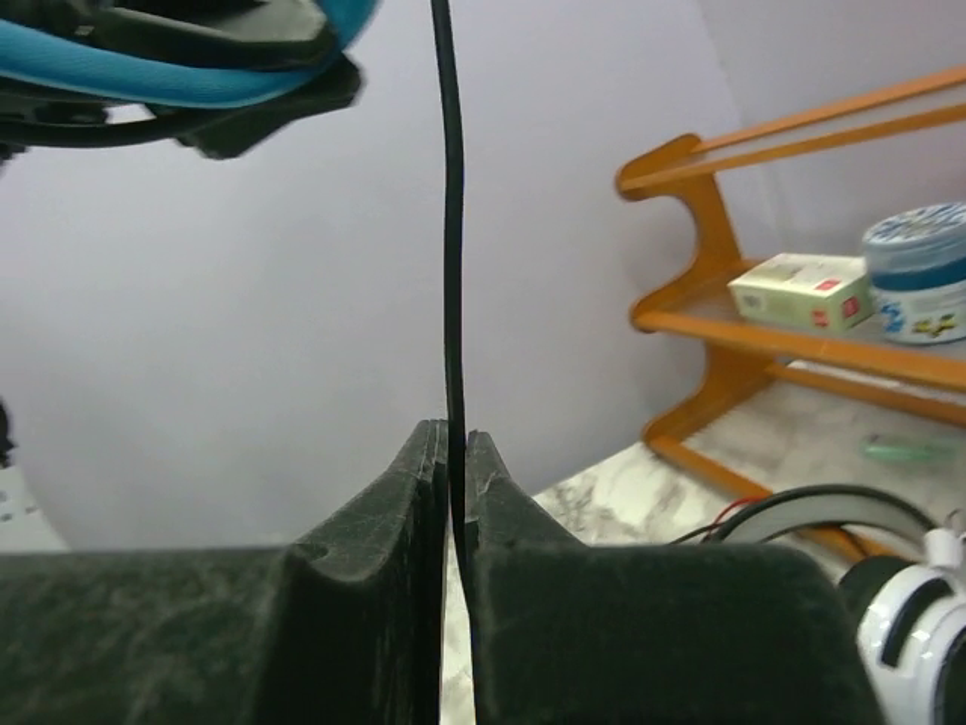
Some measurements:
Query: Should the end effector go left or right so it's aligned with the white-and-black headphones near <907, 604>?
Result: Looks like right.
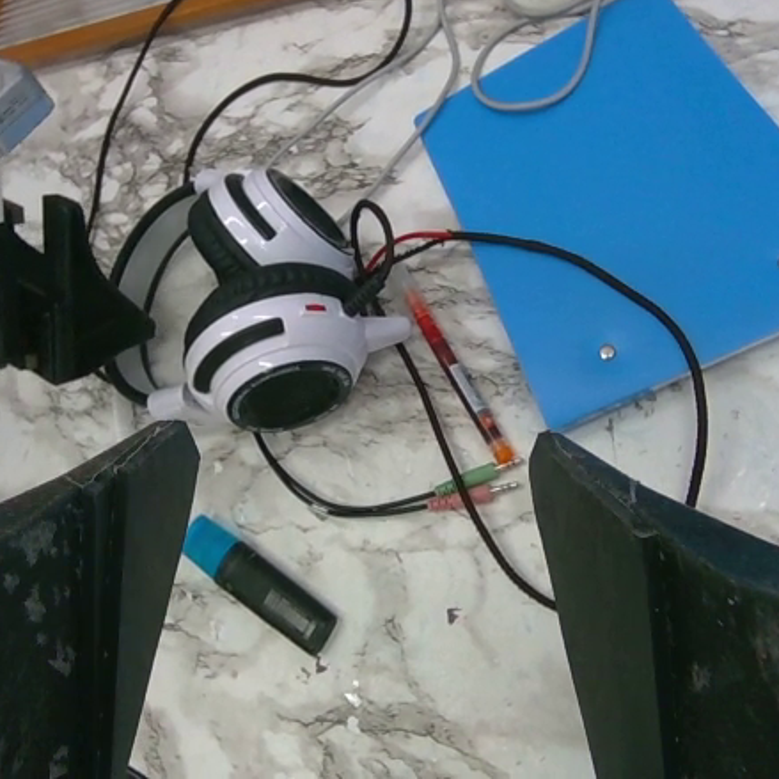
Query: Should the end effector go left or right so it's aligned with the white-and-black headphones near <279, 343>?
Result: Looks like left.
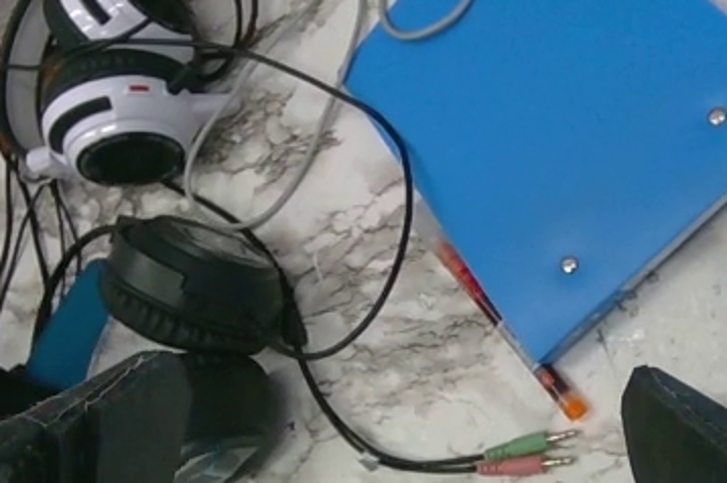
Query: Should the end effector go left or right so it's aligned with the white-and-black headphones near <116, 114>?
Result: Looks like left.
